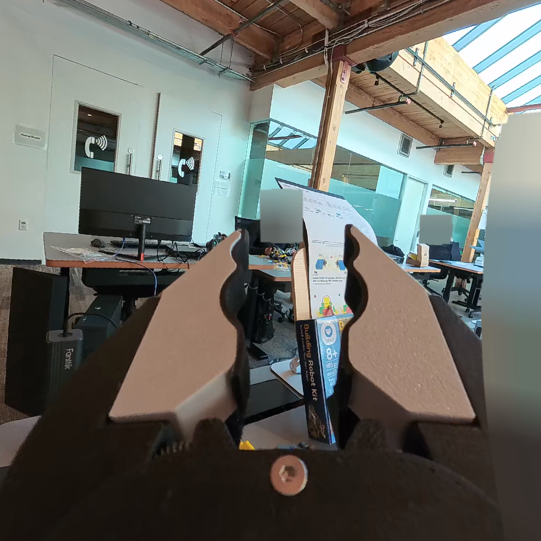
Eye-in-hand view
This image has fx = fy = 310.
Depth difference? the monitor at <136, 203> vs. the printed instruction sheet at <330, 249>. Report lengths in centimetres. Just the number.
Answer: 90.1
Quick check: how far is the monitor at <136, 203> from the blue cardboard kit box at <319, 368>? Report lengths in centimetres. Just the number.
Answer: 141.9
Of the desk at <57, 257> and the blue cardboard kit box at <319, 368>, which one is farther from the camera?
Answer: desk
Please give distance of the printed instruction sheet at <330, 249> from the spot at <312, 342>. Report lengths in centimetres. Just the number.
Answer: 25.6
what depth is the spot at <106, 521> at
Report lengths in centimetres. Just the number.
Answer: 4.9
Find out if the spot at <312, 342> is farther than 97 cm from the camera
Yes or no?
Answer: no
